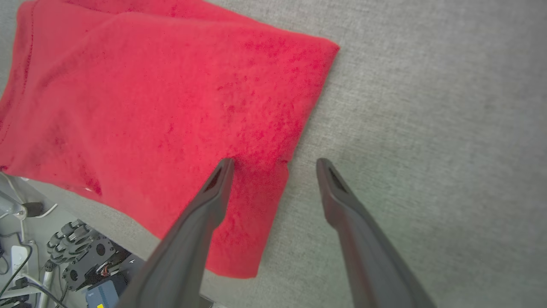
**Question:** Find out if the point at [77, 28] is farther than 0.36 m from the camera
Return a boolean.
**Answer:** False

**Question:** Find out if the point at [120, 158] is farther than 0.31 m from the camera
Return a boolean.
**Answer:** False

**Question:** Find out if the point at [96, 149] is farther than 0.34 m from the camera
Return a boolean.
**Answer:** False

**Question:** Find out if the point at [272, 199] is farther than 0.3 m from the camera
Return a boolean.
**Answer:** False

